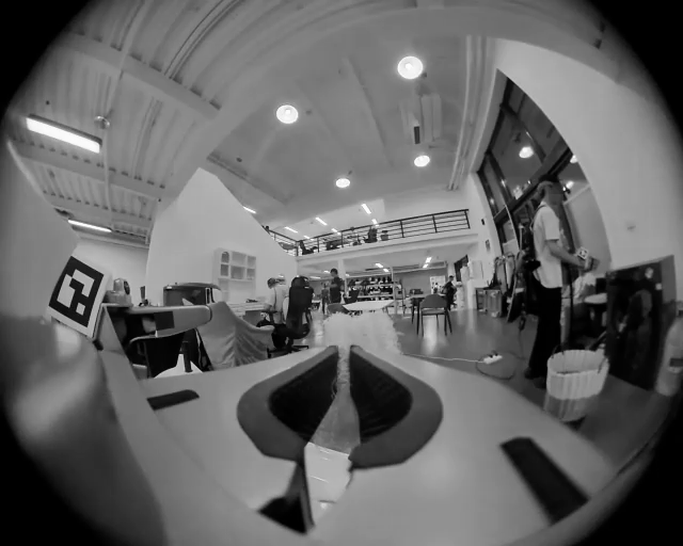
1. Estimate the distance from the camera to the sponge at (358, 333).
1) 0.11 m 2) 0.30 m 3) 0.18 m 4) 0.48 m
1
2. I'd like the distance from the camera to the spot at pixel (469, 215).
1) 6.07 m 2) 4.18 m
2
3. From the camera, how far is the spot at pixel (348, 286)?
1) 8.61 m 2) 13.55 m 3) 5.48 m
3
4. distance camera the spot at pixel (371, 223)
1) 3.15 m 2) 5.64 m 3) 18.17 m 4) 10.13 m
2
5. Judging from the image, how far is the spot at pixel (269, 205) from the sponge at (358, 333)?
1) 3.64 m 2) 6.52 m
2
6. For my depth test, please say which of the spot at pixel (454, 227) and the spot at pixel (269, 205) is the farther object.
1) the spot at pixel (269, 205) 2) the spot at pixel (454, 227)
1
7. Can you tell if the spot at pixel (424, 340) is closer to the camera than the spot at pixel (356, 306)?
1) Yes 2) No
2
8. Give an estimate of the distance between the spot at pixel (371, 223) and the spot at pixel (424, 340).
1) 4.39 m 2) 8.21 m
1
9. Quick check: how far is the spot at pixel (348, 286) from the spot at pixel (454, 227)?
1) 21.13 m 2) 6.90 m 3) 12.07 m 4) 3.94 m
4
